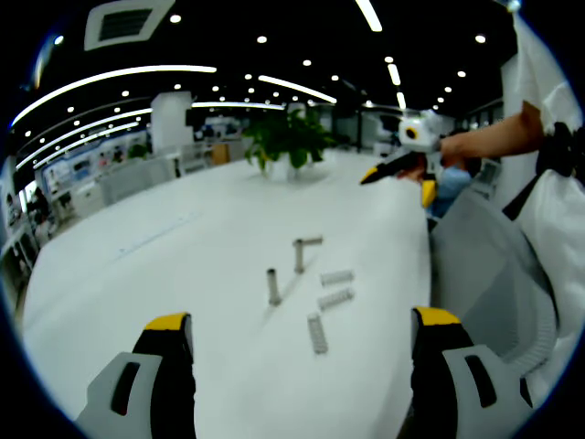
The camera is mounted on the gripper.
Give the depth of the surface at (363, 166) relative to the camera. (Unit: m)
1.138 meters

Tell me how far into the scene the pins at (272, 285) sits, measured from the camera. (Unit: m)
0.231 meters

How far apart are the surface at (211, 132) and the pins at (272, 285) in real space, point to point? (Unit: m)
5.881 meters

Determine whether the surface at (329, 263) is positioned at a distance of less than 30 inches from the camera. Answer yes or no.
yes

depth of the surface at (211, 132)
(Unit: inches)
188.8 inches

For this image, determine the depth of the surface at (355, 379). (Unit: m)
0.149 meters

